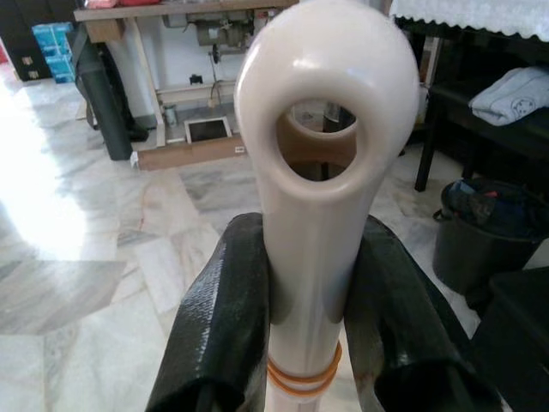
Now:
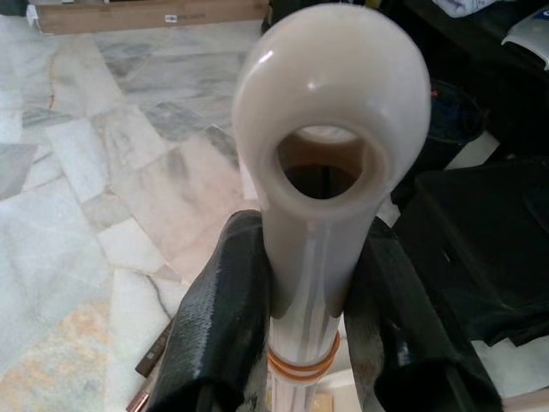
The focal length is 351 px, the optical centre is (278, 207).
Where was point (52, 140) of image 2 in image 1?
[139, 256]
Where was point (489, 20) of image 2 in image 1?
[533, 124]
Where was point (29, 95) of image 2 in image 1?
[124, 220]
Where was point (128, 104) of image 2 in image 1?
[202, 222]
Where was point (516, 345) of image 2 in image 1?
out of view
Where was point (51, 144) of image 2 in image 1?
[137, 260]
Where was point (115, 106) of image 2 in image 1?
[192, 225]
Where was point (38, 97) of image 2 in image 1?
[131, 221]
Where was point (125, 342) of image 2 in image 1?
out of view
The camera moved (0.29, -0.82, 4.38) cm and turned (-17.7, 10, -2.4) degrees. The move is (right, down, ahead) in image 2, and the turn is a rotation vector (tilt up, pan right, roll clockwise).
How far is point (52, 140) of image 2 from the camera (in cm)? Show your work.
Same point in image 1: (139, 256)
Lens distortion: small
With the camera's turn undone = (139, 256) rotated by (17.7, -10, 2.4) degrees = (60, 138)
Disparity in x = 60 - 52 = 8 px, too small to triangulate
Depth by eye ≈ 104.0 cm
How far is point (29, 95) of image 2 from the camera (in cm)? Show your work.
Same point in image 1: (124, 220)
Lens distortion: small
With the camera's turn undone = (124, 220) rotated by (17.7, -10, 2.4) degrees = (37, 95)
Disparity in x = 37 - 29 = 8 px, too small to triangulate
Depth by eye ≈ 113.5 cm
